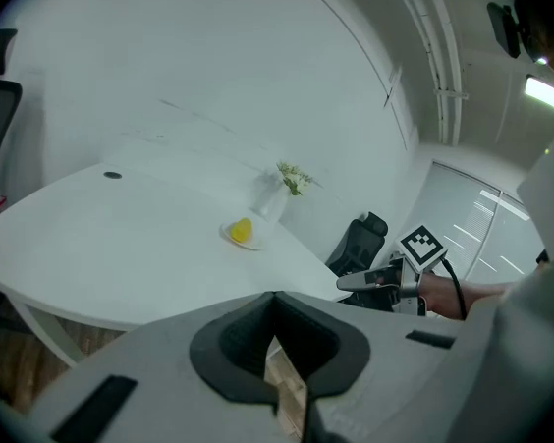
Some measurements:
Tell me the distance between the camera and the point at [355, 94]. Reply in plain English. It's 76.5 cm away.
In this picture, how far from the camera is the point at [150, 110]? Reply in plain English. That's 36.9 cm.
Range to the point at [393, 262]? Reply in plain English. I'd say 19.5 cm.
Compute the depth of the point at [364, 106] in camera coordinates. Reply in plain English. That's 85.0 cm.
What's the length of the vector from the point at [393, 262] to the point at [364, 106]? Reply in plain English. I get 122.2 cm.
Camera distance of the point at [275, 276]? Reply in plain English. Somewhere near 35.1 cm.
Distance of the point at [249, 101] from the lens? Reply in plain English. Estimated at 53.9 cm.
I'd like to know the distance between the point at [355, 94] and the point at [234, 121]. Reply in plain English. Just about 86.7 cm.
